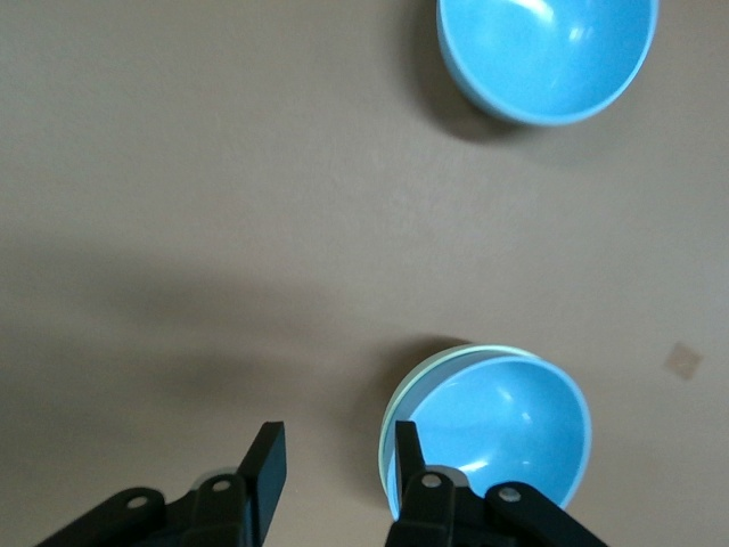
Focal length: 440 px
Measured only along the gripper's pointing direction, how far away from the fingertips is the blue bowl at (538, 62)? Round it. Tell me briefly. The axial distance from the jaws to the blue bowl at (538, 62) is 6 in.
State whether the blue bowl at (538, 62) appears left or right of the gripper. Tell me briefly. For alignment with the blue bowl at (538, 62), the direction of travel is right.
